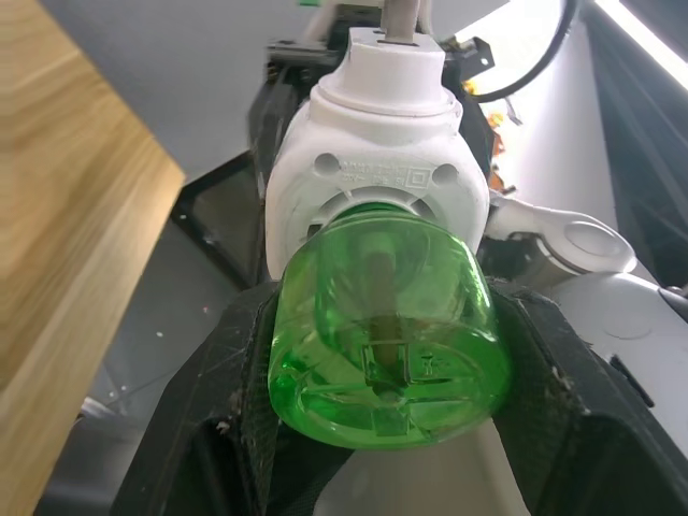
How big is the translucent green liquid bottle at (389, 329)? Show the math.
Physical size ≈ 4.6 cm
Edges: (389, 206), (389, 447)
Size in pixels = 447 - 206 = 241 px
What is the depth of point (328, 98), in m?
0.093
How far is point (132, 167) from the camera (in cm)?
44.4
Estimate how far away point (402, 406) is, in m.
0.074
